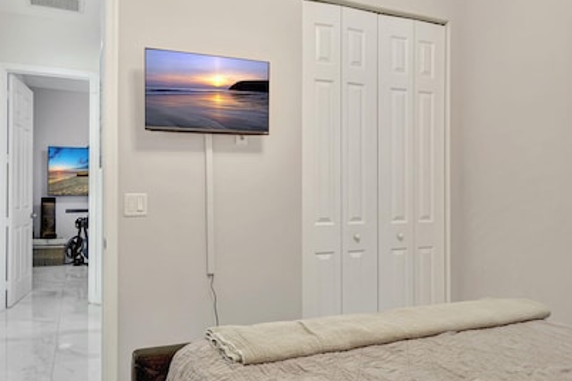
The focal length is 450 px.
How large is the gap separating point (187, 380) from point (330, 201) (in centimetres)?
192

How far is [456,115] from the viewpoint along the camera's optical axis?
136 inches

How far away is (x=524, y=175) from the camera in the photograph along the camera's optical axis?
305cm

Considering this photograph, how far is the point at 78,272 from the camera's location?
20.8 ft

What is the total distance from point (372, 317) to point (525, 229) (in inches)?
73.6

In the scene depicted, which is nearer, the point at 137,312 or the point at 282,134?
the point at 137,312

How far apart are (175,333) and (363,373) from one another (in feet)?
4.92

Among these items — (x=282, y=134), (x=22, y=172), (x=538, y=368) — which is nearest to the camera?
(x=538, y=368)

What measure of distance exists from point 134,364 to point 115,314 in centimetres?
95

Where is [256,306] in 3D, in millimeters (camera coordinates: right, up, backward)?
(-181, -689, -2675)

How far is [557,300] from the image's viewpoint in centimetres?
286

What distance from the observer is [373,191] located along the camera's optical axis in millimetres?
3148

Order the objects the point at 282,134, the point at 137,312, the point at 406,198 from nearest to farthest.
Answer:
1. the point at 137,312
2. the point at 282,134
3. the point at 406,198

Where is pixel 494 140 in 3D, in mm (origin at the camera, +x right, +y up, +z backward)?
(1395, 341, -3250)

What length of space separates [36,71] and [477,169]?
166 inches

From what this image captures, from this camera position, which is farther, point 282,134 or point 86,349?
point 86,349

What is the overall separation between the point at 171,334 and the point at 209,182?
0.87 meters

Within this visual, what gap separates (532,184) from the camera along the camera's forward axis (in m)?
3.00

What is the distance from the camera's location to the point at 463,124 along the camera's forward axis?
3.46 m

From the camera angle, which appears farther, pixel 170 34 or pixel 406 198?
pixel 406 198

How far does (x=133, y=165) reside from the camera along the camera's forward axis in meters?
2.35

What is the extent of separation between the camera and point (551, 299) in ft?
9.50

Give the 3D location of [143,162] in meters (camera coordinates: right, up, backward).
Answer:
(-0.78, 0.15, -2.38)
